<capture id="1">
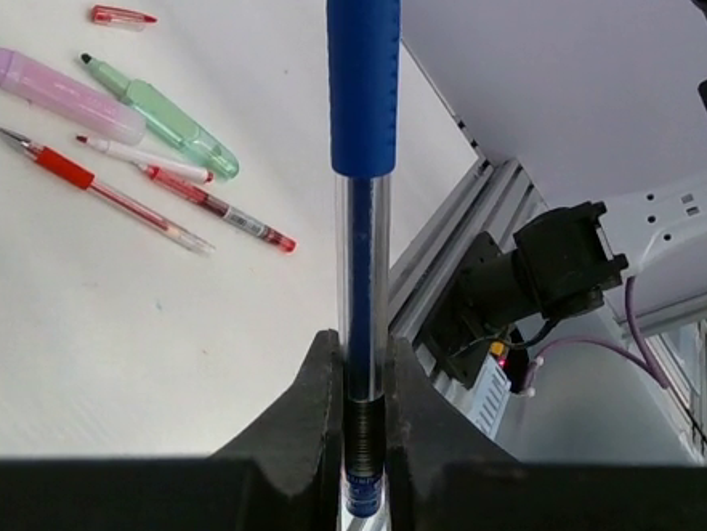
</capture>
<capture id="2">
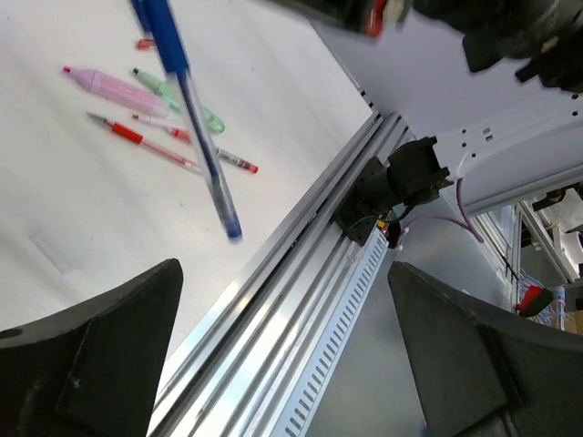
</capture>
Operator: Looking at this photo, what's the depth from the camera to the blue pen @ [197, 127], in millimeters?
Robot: 150 mm.
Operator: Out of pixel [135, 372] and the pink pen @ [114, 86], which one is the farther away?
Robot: The pink pen @ [114, 86].
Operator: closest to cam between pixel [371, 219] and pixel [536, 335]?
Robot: Pixel [536, 335].
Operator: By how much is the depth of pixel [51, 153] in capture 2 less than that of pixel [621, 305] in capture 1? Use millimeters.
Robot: 540 mm.
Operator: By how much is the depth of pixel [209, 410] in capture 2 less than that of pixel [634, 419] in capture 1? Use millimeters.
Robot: 452 mm.
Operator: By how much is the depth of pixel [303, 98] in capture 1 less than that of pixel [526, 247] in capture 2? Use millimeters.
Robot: 631 mm.
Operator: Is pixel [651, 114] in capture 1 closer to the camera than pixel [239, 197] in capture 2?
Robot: No.
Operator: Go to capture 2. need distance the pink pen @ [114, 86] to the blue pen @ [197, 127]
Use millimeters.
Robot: 273 mm.
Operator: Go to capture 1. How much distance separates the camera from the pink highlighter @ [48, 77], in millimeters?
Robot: 353 mm.
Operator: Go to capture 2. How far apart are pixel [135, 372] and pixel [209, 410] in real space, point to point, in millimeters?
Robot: 262 mm.
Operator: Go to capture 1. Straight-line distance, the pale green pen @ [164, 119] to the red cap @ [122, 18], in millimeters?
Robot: 81 mm.
